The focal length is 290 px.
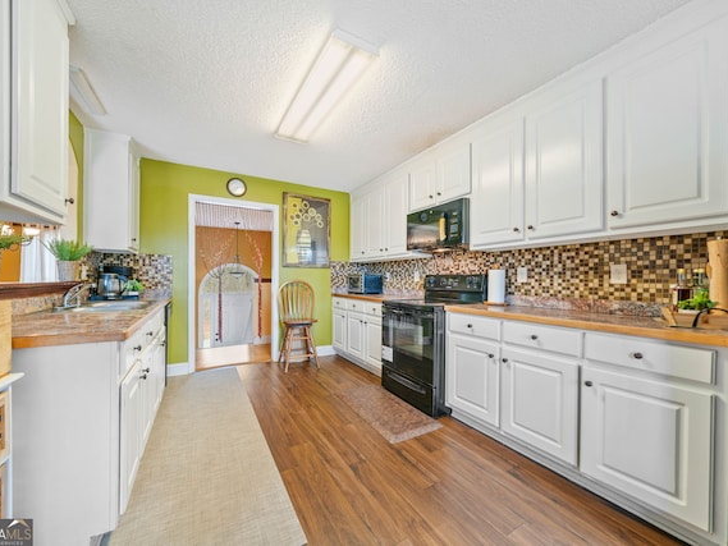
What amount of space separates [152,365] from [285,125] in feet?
6.65

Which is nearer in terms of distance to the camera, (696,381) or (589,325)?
(696,381)

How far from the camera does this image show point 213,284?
18.4 feet

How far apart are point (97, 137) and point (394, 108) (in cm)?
257

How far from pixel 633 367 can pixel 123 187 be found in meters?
3.75

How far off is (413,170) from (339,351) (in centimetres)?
249

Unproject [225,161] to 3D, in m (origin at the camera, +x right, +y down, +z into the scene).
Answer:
(-1.54, -1.24, 3.20)

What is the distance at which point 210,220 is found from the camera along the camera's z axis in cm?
534

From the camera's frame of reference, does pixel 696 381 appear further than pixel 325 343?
No

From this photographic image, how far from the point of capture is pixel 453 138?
2.55 m

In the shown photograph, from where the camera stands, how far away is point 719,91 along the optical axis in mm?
1263

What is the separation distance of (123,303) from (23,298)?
2.14 feet

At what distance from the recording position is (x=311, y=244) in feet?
13.3

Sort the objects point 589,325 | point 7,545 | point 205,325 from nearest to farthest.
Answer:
point 7,545 < point 589,325 < point 205,325

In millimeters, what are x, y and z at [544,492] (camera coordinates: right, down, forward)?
(916, 1118, 1489)

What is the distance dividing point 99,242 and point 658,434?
386 cm

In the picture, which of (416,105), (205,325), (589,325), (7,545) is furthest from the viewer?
(205,325)

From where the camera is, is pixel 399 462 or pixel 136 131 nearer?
pixel 399 462

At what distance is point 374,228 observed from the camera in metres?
3.69

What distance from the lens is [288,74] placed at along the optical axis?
1827 mm

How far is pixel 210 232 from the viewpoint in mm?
5988

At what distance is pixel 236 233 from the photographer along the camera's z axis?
6.01 metres

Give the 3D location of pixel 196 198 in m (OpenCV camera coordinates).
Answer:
(-1.94, -0.86, 3.34)
